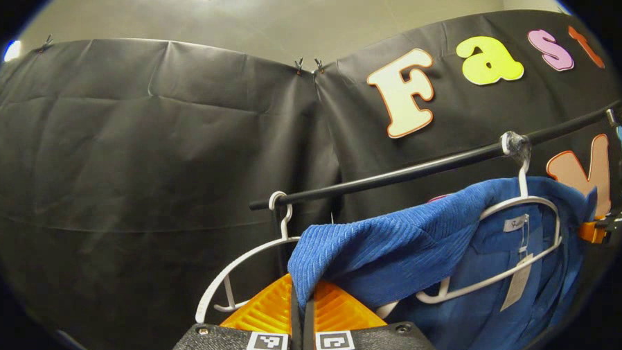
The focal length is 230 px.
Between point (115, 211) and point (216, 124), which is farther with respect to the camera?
point (216, 124)

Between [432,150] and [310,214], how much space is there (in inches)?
16.62

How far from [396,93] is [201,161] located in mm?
652

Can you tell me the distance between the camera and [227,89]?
0.590 m

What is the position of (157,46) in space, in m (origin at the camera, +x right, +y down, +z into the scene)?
(-0.470, -0.449, 0.449)

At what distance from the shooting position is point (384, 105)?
0.720 meters

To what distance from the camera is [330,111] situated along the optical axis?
0.883m

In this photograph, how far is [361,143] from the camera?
0.762 m

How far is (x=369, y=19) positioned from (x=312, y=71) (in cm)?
66.4

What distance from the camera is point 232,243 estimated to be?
46.1 centimetres

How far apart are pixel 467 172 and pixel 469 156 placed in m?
0.381

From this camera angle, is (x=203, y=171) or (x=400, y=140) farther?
(x=400, y=140)

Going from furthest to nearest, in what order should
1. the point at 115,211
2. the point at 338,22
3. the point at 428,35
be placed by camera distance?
the point at 338,22 > the point at 428,35 > the point at 115,211

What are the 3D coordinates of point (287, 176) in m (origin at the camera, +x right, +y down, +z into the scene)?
(-0.066, 0.005, 0.631)

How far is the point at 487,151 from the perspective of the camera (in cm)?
19.3

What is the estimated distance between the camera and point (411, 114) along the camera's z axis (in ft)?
2.079

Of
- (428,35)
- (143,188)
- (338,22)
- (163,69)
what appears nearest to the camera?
(143,188)

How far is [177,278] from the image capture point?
14.03 inches

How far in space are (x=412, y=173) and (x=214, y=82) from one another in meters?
0.607

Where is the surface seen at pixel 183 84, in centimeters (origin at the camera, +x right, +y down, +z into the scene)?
(-34.7, -28.2, 48.8)

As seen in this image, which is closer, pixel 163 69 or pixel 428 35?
pixel 163 69

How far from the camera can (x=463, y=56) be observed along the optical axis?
1.660ft

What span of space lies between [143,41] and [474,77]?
1.043m
